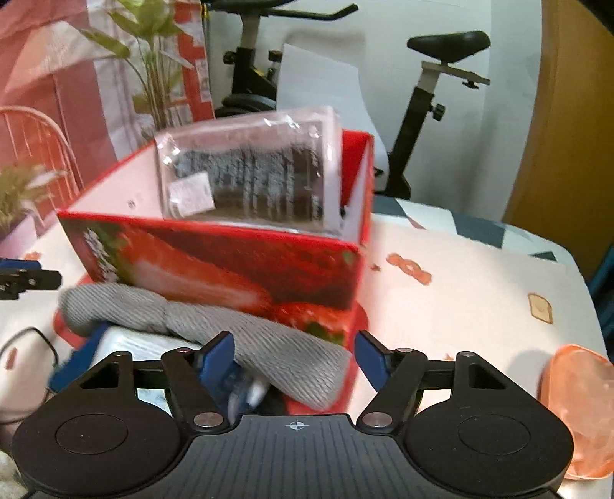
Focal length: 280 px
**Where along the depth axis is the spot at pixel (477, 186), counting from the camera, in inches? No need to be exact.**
I'd estimate 33 inches.

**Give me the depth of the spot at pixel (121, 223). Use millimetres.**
201 millimetres or so.

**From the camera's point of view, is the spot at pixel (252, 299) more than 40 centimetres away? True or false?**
false

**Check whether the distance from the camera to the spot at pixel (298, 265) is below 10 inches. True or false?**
true

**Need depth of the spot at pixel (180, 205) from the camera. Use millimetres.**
Maybe 373 millimetres.

